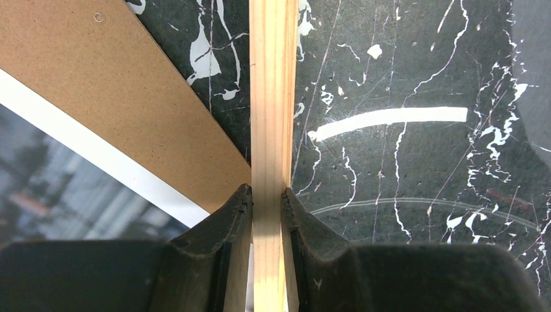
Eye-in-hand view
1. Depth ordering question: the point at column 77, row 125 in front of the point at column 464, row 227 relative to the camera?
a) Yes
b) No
a
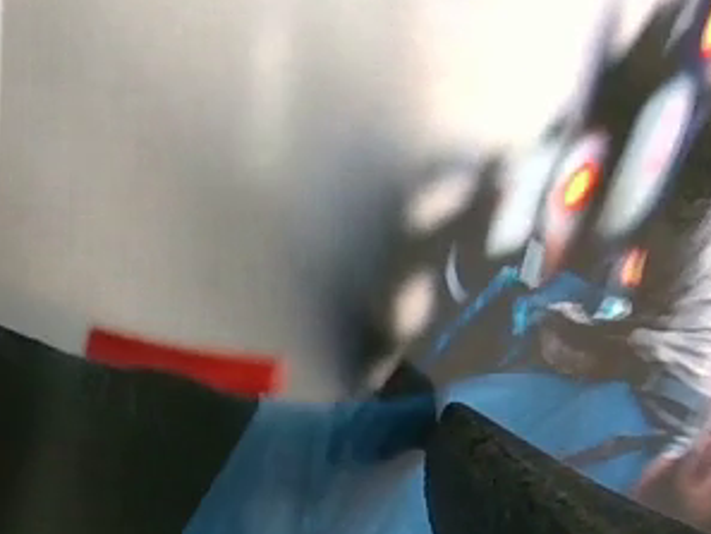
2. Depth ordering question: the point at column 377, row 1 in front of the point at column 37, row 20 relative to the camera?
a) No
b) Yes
a
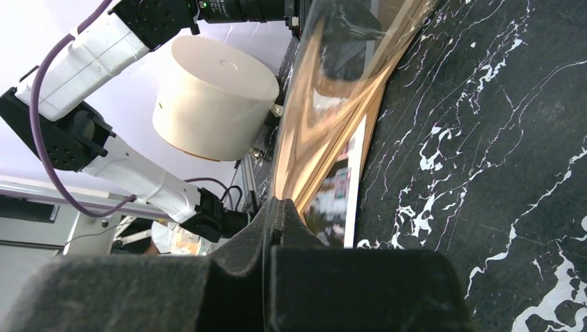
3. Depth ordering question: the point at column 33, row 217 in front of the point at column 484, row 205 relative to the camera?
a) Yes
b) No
b
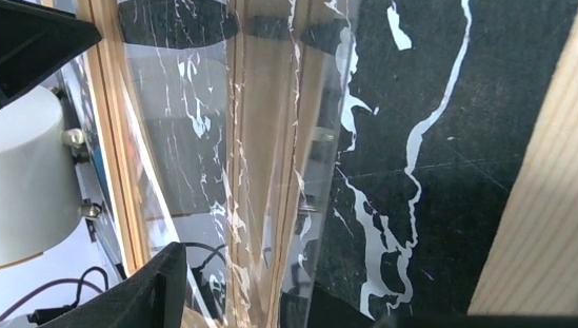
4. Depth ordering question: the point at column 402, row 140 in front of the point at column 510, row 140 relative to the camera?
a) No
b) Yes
a
